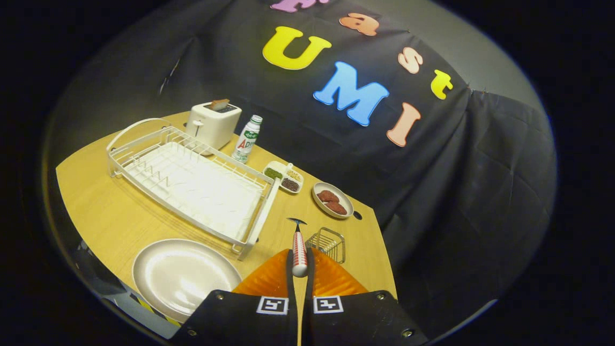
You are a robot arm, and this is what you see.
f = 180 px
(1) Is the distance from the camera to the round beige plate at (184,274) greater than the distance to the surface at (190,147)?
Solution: nope
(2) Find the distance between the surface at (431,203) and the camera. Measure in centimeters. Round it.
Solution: Roughly 87 centimeters from the viewpoint.
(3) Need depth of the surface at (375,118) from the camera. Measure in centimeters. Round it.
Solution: Its depth is about 88 centimeters.
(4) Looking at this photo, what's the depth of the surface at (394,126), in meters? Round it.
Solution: Roughly 0.90 meters.
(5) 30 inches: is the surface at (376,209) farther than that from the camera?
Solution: yep
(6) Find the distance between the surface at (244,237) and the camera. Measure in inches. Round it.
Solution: About 12 inches.
